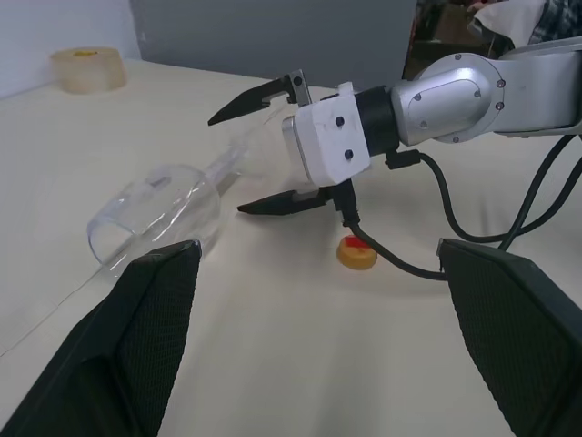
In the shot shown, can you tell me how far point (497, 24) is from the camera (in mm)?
1115

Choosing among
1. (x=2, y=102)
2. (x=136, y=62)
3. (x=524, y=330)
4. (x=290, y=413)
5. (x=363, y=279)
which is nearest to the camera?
(x=524, y=330)

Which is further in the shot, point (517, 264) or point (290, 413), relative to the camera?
point (290, 413)

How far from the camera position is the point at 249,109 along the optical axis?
0.869 ft

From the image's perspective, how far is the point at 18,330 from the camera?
21.9 centimetres

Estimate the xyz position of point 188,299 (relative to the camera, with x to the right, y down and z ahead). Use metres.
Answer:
(-0.027, 0.021, 0.093)

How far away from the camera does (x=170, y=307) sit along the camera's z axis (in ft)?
0.260

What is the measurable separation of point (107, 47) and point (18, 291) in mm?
622

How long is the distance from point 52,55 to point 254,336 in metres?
0.612

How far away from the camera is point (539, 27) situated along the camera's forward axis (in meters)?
1.035

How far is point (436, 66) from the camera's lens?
225 millimetres

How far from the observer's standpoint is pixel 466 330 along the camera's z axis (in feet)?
0.292

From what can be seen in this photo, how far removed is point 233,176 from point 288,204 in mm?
106

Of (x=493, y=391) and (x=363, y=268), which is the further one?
(x=363, y=268)

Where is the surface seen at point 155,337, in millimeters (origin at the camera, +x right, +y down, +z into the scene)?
(-27, 23, 71)

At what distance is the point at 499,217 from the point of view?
32.8 cm

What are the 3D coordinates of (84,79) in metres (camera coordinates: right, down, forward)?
(-0.333, -0.225, 0.567)

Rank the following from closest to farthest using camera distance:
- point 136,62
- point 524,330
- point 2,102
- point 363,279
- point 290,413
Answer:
1. point 524,330
2. point 290,413
3. point 363,279
4. point 2,102
5. point 136,62

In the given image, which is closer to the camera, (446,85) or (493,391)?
(493,391)

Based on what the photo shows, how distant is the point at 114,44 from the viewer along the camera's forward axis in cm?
70.7

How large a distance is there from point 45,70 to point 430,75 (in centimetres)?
64.1

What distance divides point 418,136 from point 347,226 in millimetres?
75

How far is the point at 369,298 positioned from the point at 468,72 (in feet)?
0.517
